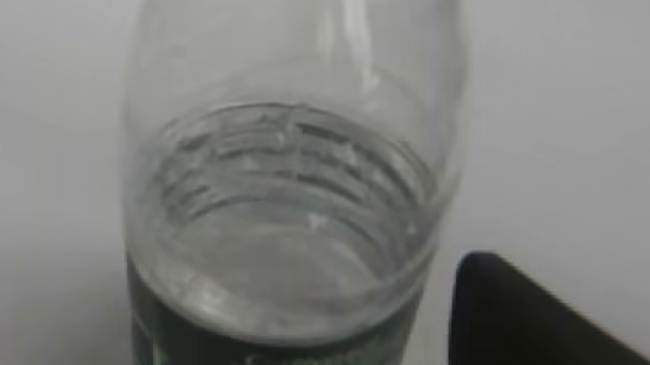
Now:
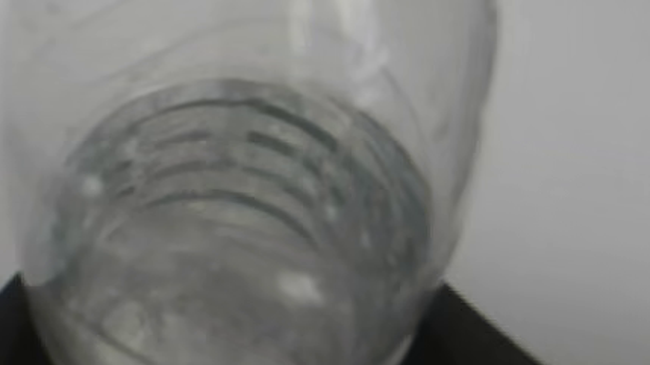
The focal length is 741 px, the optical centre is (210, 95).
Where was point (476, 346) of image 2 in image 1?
on the gripper
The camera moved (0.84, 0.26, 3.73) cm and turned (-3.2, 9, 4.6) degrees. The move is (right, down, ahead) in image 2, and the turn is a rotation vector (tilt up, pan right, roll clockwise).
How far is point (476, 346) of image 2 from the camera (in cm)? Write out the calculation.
Same point in image 1: it moves with the camera, so can't triangulate
Depth: about 8.8 cm
